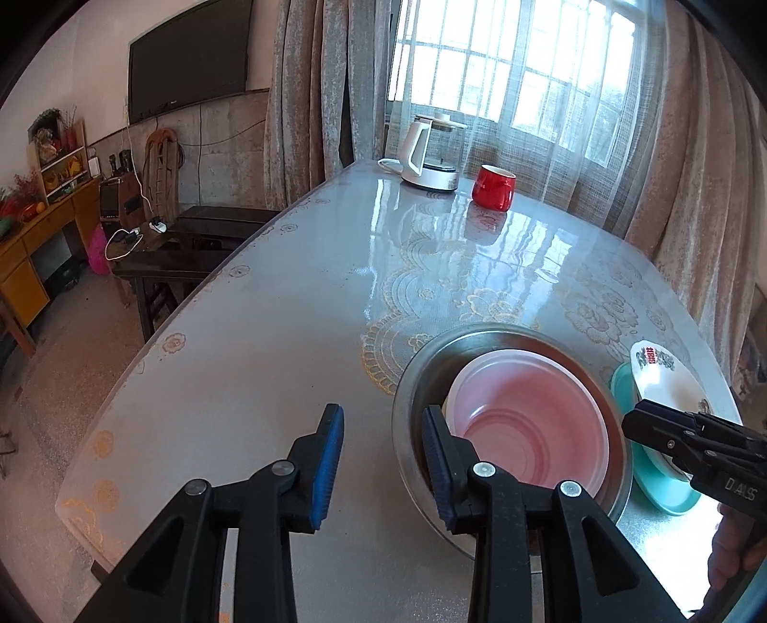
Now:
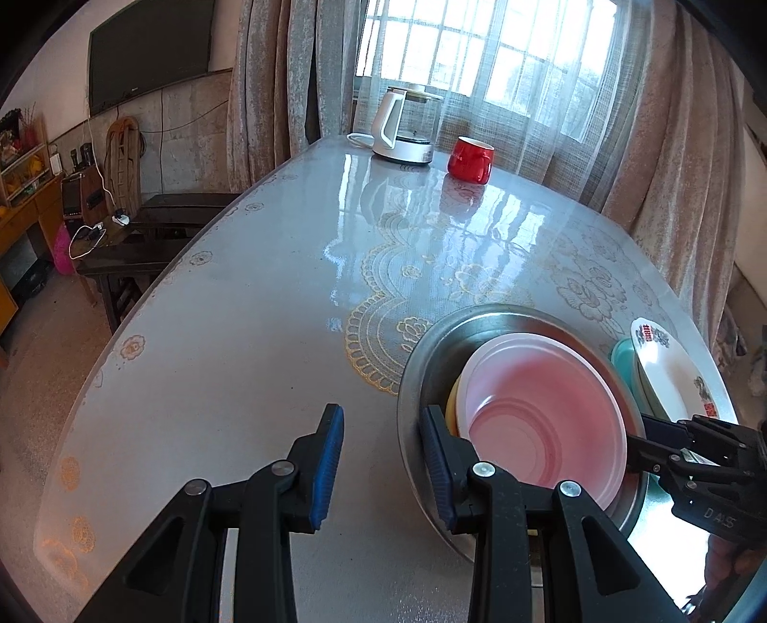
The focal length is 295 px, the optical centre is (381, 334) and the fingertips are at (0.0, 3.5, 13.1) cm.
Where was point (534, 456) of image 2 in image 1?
[524, 462]
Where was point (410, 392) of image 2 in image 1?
[404, 398]
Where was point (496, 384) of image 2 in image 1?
[489, 395]
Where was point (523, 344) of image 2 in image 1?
[515, 360]
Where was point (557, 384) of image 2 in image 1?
[547, 397]
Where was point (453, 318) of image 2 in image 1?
[451, 334]
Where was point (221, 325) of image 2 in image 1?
[254, 330]
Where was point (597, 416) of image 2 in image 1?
[584, 428]
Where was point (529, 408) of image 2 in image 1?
[521, 418]
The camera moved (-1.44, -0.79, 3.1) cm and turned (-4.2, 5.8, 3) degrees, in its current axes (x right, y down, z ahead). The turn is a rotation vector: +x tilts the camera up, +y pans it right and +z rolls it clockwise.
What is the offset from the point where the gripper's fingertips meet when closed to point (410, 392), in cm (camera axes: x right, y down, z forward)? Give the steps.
Same point in image 1: (404, 398)
Lens distortion: small
Corrected for the turn = (404, 398) rotated by (4.2, -5.8, -3) degrees = (377, 375)
Disparity in x = 377 - 410 = -33 px
Pixels from centre = 377 - 381 = -4 px
Depth = (focal length · move right - pixels from centre · move ahead) / disparity = (295 · (-1.44) - (-4) · 3.1) / (-33) = (-424.8 - (-12.4)) / (-33) = -412.4 / (-33) = 12.5 cm
Right of the camera = (x - centre x) · depth / focal length = (410 - 381) · 12.5 / 295 = 1.2 cm
Down from the camera = (y - centre y) · depth / focal length = (392 - 334) · 12.5 / 295 = 2.5 cm
From the fingertips = (right, down, depth) - fingertips = (1.2, 2.5, 12.5) - (0.0, 3.5, 13.1) = (1.2, -1.0, -0.6) cm
Between the fingers? maybe
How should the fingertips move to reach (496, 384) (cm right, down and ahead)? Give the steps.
Same point in image 1: (489, 395)
Lens distortion: small
Corrected for the turn = (489, 395) rotated by (4.2, -5.8, -3) degrees = (458, 367)
Disparity in x = 458 - 496 = -38 px
Pixels from centre = 458 - 381 = 77 px
Depth = (focal length · move right - pixels from centre · move ahead) / disparity = (295 · (-1.44) - 77 · 3.1) / (-38) = (-424.8 - 238.7) / (-38) = -663.5 / (-38) = 17.5 cm
Right of the camera ≈ 7.3 cm
Down from the camera ≈ 3.1 cm
From the fingertips = (right, down, depth) - fingertips = (7.3, 3.1, 17.5) - (0.0, 3.5, 13.1) = (7.3, -0.4, 4.4) cm
Between the fingers? no
